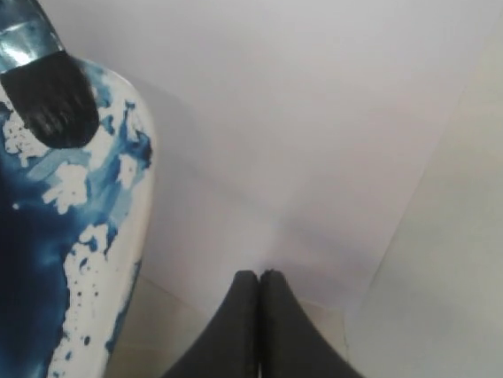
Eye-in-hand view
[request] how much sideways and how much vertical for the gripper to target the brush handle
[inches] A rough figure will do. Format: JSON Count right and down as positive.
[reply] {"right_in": -2, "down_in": -3}
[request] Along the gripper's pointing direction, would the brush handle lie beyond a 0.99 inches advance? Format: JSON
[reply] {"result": false}
